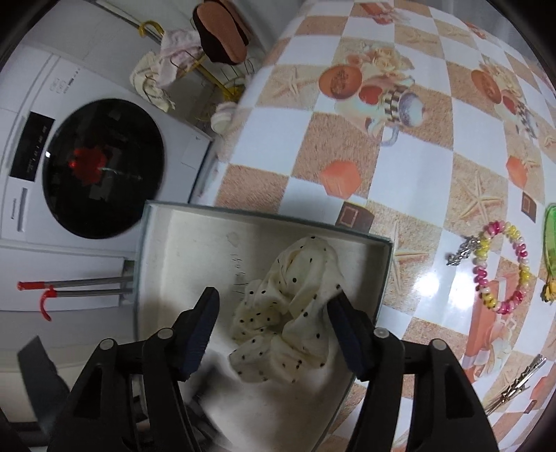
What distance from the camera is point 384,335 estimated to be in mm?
73

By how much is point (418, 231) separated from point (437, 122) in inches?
3.93

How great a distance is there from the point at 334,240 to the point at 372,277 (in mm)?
37

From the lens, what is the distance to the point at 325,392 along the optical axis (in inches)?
5.33

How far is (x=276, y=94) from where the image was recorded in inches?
7.16

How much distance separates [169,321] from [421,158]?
11.36 inches

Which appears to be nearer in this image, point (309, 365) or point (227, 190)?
point (309, 365)

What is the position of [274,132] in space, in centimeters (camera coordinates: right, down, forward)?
(0.1, -9.5, 17.8)

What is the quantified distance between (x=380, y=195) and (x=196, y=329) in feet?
0.471

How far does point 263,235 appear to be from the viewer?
16.8 cm

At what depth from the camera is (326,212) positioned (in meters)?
0.154

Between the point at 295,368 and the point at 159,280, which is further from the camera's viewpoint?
the point at 159,280

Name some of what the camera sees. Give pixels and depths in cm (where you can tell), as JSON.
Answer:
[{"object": "green ring", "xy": [551, 243]}, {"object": "silver charm", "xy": [460, 250]}, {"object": "checkered tablecloth", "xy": [382, 167], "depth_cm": 14.0}, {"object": "washing machine", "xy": [101, 167], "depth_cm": 50.9}, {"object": "wall", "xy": [382, 271], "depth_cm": 10.8}]

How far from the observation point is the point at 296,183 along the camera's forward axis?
0.166m

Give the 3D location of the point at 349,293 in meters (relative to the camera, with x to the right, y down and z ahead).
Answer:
(0.053, 0.039, 0.136)

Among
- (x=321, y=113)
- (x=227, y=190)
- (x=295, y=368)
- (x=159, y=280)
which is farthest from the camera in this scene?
(x=159, y=280)

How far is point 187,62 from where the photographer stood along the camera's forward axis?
1.416ft

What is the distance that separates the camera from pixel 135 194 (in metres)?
0.679
